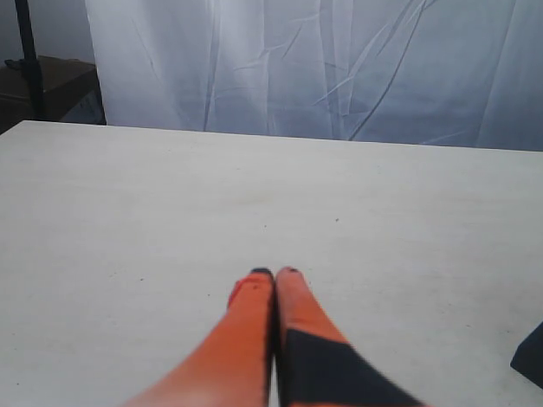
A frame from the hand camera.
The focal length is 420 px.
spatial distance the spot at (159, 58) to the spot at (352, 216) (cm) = 48
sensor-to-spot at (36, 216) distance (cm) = 48
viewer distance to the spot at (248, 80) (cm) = 79
